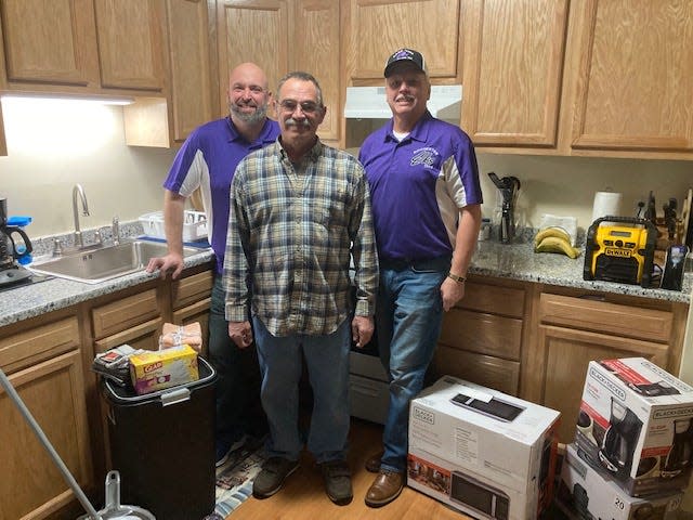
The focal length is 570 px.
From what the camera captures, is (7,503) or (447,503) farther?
(447,503)

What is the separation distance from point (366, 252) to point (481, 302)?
2.18 feet

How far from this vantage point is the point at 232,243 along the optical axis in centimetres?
192

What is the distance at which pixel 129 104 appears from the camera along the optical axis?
8.68 feet

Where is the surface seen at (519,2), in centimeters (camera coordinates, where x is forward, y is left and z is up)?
(229, -70, 104)

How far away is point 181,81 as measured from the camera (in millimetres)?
2559

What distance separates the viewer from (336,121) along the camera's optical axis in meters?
2.78

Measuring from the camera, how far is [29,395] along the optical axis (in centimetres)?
179

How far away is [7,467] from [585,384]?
6.39ft

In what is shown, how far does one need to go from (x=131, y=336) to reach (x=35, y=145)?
0.94 meters

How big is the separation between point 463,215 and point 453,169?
162 millimetres

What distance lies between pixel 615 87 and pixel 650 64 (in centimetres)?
14

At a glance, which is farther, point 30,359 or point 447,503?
point 447,503

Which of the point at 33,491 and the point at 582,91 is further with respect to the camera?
the point at 582,91

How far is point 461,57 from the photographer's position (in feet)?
8.00

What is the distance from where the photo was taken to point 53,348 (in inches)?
71.9

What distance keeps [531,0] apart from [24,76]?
192 centimetres

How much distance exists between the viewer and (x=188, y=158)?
2191mm

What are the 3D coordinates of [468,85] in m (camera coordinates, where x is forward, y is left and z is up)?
(2.43, -0.52, 0.75)

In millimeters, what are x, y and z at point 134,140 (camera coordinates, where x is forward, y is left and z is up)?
(2697, 1010, 571)

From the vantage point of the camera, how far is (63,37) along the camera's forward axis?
2.04m
